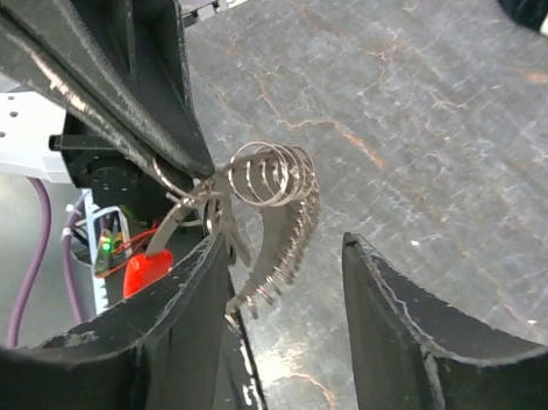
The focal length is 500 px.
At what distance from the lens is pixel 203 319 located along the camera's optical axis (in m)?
0.106

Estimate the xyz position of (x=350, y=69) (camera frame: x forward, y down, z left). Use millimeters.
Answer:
(520, -143, -81)

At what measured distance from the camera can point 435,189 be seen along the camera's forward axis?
43.7 cm

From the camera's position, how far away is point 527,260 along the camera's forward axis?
0.391m

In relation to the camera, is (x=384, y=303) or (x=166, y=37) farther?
(x=166, y=37)

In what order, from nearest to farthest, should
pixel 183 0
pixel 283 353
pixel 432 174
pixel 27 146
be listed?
pixel 27 146 → pixel 283 353 → pixel 432 174 → pixel 183 0

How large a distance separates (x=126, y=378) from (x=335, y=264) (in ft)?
1.262

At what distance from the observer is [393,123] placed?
47.8cm

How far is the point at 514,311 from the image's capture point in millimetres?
378

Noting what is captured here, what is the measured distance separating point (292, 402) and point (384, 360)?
34.0 centimetres

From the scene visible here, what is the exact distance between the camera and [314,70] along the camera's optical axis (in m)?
0.532

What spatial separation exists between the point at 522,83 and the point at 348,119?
16.6 centimetres

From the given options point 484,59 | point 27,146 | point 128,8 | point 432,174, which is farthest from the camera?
point 484,59

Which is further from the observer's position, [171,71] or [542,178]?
[542,178]

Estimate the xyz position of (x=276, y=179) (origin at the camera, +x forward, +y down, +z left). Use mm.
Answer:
(184, -9, -1)

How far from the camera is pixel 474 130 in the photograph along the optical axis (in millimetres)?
452

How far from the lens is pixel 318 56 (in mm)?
539

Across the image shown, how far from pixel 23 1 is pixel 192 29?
0.495 m

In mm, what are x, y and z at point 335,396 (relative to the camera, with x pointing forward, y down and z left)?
(389, 147, -48)

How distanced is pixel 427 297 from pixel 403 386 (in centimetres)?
3.1

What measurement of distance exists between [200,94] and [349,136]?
0.183 m

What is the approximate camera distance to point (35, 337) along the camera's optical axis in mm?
482

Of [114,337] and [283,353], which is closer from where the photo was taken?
[114,337]
